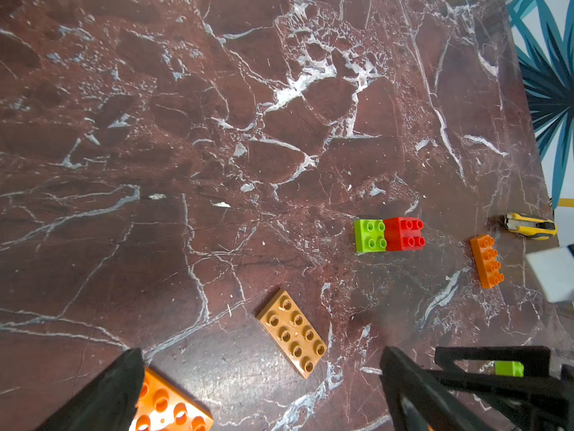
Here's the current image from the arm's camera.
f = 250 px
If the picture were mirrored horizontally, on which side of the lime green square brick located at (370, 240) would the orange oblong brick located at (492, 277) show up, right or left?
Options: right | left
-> left
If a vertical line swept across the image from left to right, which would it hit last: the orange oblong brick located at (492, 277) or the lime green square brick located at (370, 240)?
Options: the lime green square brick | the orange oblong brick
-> the orange oblong brick
